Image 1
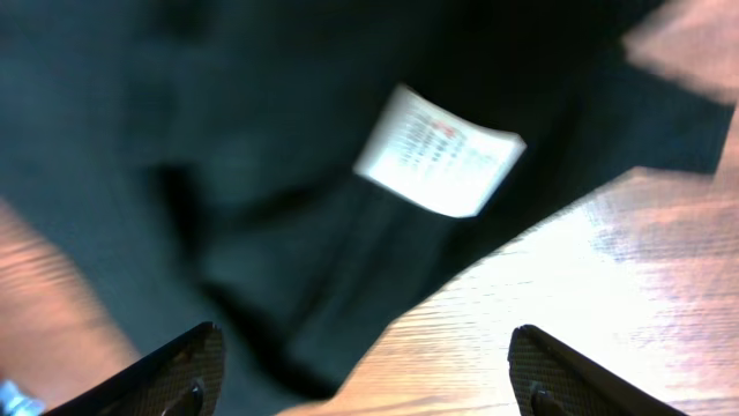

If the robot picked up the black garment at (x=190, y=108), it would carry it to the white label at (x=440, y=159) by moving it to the right in the frame.
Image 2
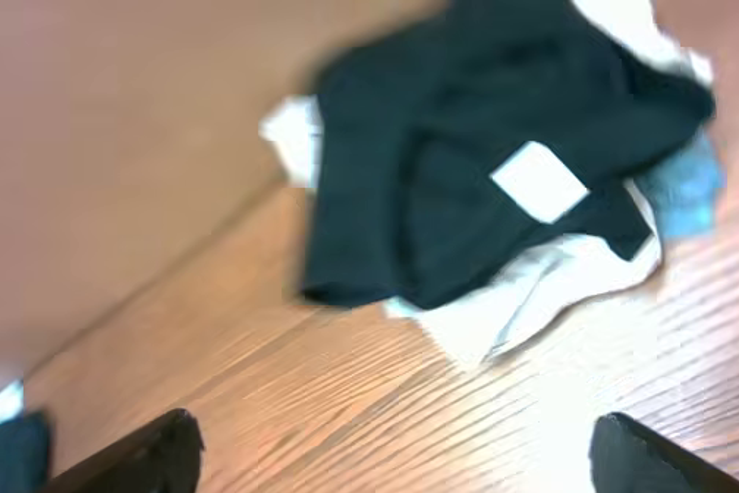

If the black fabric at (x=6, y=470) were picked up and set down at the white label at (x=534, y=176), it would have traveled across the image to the right.
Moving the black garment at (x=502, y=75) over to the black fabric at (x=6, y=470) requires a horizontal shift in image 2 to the left.
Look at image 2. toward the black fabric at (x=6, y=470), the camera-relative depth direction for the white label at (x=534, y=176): farther
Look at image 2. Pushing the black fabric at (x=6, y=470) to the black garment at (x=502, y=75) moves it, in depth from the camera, closer
